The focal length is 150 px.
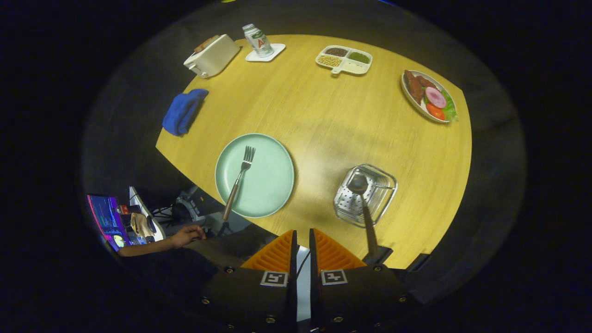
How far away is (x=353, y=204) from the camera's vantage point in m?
0.29

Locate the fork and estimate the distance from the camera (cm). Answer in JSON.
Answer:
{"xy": [238, 181], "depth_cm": 32.5}

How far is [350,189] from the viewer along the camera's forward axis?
0.980 feet

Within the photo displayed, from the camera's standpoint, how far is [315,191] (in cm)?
31.7

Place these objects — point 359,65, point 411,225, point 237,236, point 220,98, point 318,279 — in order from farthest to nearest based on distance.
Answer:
point 237,236 → point 220,98 → point 359,65 → point 411,225 → point 318,279

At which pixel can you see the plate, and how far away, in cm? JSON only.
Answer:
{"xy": [268, 185], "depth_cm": 33.3}

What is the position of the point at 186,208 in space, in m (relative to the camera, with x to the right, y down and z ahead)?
(-1.112, 0.409, 1.151)

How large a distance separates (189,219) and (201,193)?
68.8 cm

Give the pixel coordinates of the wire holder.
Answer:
[386, 192]

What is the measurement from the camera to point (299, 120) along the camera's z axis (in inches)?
13.35

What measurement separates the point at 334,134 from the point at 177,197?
1571mm

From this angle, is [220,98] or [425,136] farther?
[220,98]

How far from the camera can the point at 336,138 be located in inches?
12.52

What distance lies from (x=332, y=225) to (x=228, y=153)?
0.31 metres

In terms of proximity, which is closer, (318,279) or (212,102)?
(318,279)

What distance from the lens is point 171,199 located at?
105.0 centimetres

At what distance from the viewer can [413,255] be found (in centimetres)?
24.6

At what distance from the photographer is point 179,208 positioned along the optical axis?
3.776 ft

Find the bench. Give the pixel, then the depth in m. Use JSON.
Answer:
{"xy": [323, 120], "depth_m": 0.327}

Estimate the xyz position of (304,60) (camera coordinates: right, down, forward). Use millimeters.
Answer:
(16, -412, 359)

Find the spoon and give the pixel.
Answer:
(362, 199)

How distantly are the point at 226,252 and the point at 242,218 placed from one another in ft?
2.61
